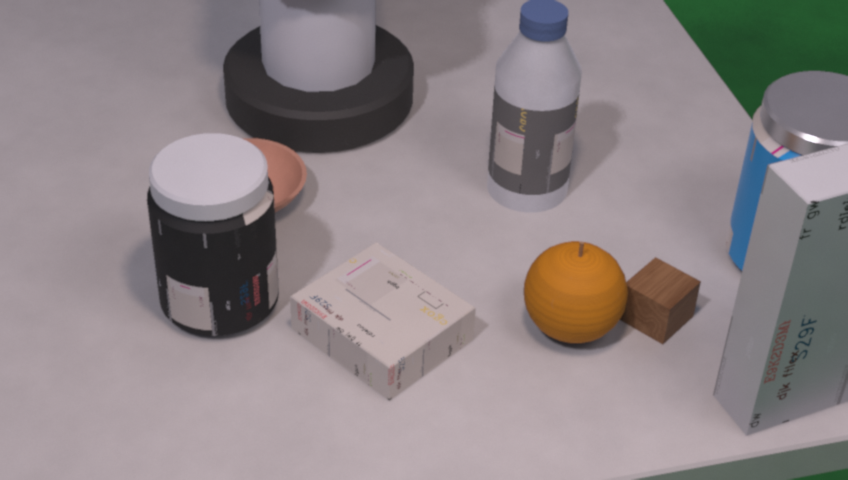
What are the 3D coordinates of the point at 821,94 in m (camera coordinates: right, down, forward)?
(0.240, -0.088, 0.833)

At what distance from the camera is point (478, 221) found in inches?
36.21

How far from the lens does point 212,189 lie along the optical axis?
0.768 meters

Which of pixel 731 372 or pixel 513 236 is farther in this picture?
pixel 513 236

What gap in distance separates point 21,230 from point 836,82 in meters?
0.524

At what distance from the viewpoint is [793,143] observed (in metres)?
0.807

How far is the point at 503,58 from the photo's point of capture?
34.67 inches

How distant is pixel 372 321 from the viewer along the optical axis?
0.803 metres

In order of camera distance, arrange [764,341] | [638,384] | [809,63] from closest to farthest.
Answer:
[764,341], [638,384], [809,63]

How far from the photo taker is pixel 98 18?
1.101 meters

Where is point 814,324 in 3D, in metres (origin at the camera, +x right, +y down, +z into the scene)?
(0.209, 0.045, 0.739)

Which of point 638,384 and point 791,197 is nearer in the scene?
point 791,197

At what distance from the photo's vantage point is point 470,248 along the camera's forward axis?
0.898 m

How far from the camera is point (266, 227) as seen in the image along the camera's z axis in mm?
795

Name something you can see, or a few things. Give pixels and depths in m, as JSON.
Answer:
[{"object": "bottle", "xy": [534, 112], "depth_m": 0.876}, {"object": "box", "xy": [382, 319], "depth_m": 0.804}]

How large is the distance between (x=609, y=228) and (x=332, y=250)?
0.606 feet

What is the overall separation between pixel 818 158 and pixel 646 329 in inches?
7.10

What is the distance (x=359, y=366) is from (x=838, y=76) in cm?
34.3
